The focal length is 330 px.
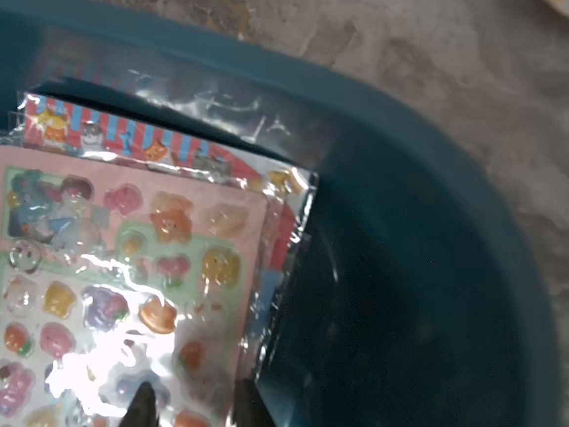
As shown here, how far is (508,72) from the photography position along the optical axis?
126 mm

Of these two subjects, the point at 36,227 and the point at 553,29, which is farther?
the point at 553,29

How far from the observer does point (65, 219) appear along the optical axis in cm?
8.6

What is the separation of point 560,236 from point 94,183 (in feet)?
0.472

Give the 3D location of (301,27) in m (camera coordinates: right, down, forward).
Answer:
(0.005, -0.062, 0.123)

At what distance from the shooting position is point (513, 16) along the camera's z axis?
4.95 inches

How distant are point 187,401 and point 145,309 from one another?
2.9cm

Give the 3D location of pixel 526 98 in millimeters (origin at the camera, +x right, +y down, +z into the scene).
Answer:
(73, -34, 127)

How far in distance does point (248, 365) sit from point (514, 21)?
13.0 cm

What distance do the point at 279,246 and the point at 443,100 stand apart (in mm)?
73

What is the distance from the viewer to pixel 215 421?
3.89 inches

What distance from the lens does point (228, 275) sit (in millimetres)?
96

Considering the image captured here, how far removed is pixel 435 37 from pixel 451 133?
0.099ft

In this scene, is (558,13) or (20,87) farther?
(558,13)

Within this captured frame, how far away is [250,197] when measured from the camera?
0.316 ft

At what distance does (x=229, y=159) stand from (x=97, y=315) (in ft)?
0.197

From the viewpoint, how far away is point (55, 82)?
0.084 metres

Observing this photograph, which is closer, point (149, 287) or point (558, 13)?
point (149, 287)

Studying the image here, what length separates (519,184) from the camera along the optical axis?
0.127 meters

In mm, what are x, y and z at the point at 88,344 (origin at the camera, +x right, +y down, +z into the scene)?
(-60, 38, 91)

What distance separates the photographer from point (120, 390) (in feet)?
0.308
